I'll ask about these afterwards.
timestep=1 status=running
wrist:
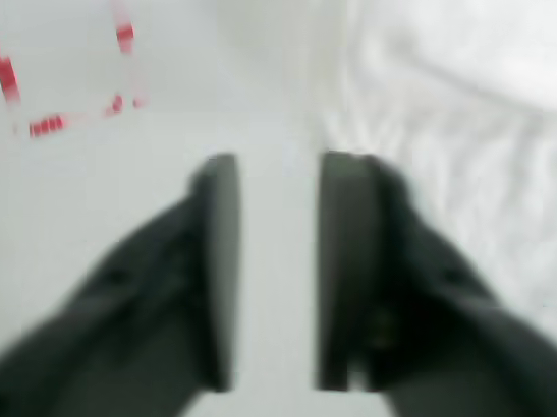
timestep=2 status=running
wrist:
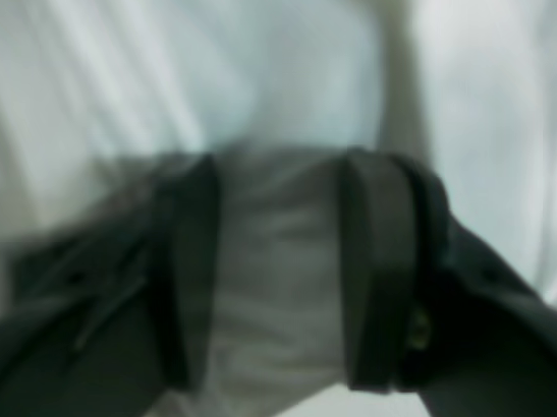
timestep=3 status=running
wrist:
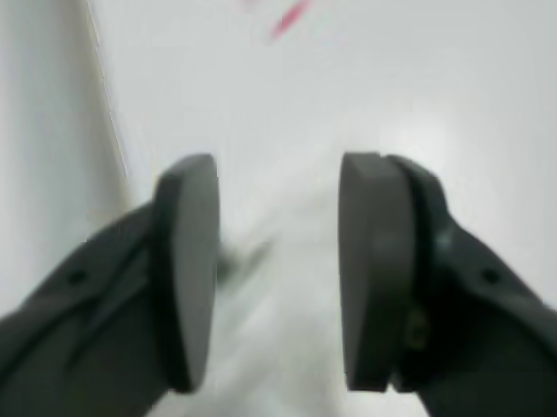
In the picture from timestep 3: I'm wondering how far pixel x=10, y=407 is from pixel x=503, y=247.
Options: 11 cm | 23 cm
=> 23 cm
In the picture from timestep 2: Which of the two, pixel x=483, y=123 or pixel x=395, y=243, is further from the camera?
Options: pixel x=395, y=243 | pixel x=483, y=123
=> pixel x=483, y=123
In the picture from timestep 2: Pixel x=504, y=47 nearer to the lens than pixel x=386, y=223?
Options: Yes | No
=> No
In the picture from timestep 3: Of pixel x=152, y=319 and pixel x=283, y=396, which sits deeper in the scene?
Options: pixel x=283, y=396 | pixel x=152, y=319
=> pixel x=283, y=396
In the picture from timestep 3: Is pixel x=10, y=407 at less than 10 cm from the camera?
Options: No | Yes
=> Yes
